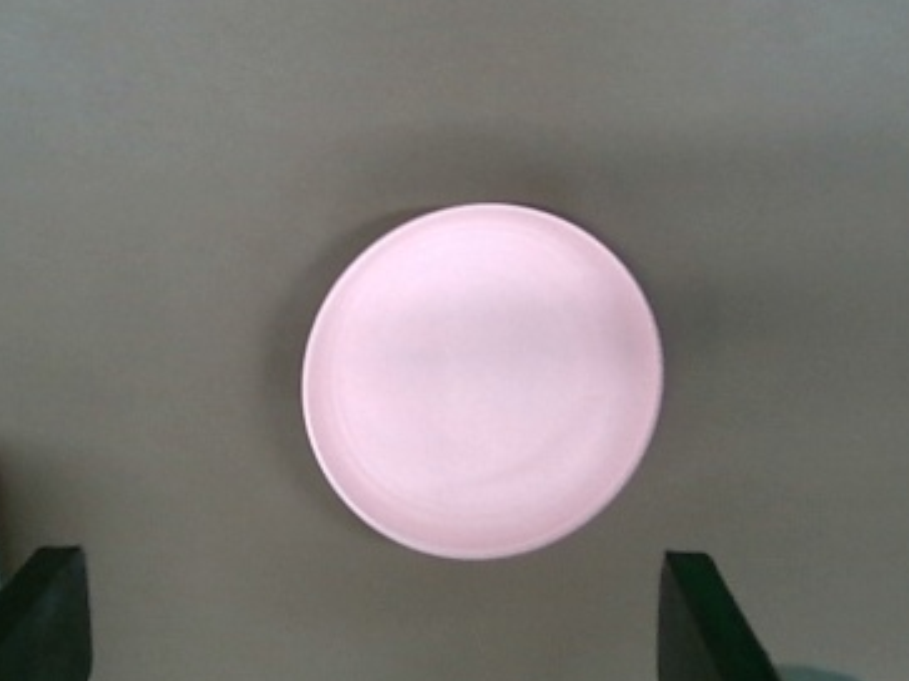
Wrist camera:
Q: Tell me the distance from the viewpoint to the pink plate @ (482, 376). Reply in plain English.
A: In camera coordinates, the pink plate @ (482, 376) has a depth of 55.5 cm.
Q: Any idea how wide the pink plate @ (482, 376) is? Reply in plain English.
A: The width of the pink plate @ (482, 376) is 20.3 cm.
